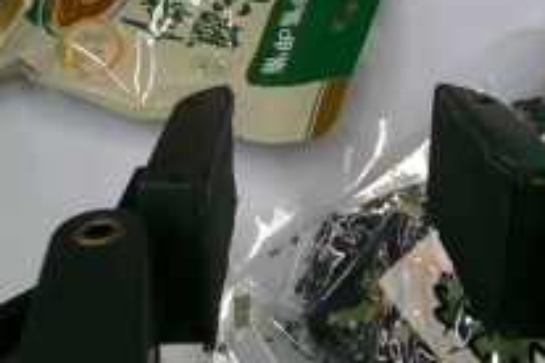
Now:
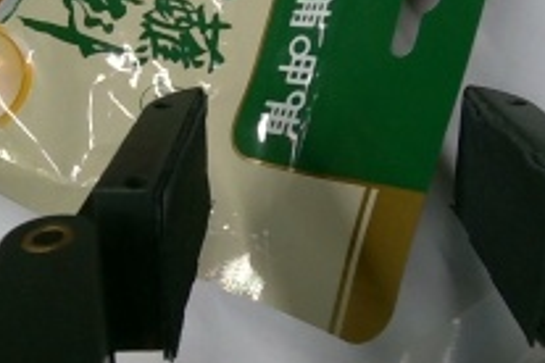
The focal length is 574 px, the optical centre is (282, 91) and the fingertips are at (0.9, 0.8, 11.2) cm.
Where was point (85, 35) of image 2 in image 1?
[158, 29]
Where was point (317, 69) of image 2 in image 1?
[294, 42]
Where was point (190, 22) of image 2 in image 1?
[220, 26]
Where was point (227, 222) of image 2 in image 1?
[245, 113]
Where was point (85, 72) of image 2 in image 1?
[158, 48]
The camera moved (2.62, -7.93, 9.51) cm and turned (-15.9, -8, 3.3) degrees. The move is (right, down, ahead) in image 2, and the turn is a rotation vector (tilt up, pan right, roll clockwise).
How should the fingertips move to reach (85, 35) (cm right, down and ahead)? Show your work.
Match in image 1: (158, 29)
Lens distortion: small
Corrected for the turn = (158, 29) rotated by (15.9, 8, -3.3) degrees = (226, -133)
Shift in y = -133 - 35 = -168 px
Pixels from centre = -133 - 91 = -224 px
Depth = (focal length · move down - pixels from centre · move ahead) / shift = (574 · (-7.93) - (-224) · 9.51) / (-168) = (-4551.82 - (-2130.24)) / (-168) = -2421.58 / (-168) = 14.4 cm
Right of the camera = (x - centre x) · depth / focal length = (85 - 282) · 14.4 / 574 = -4.9 cm
Down from the camera = (y - centre y) · depth / focal length = (35 - 91) · 14.4 / 574 = -1.4 cm
From the fingertips = (right, down, depth) - fingertips = (-4.9, -1.4, 14.4) - (0.9, 0.8, 11.2) = (-5.8, -2.2, 3.2) cm
Would closing now pinch that exact spot? no
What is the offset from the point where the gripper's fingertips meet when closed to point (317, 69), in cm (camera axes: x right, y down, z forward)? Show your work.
Match in image 1: (294, 42)
Lens distortion: small
Corrected for the turn = (294, 42) rotated by (15.9, 8, -3.3) degrees = (371, -132)
Shift in y = -132 - 69 = -201 px
Pixels from centre = -132 - 91 = -223 px
Depth = (focal length · move down - pixels from centre · move ahead) / shift = (574 · (-7.93) - (-223) · 9.51) / (-201) = (-4551.82 - (-2120.73)) / (-201) = -2431.09 / (-201) = 12.1 cm
Right of the camera = (x - centre x) · depth / focal length = (317 - 282) · 12.1 / 574 = 0.7 cm
Down from the camera = (y - centre y) · depth / focal length = (69 - 91) · 12.1 / 574 = -0.5 cm
From the fingertips = (right, down, depth) - fingertips = (0.7, -0.5, 12.1) - (0.9, 0.8, 11.2) = (-0.2, -1.3, 0.9) cm
Would closing now pinch that exact spot? maybe
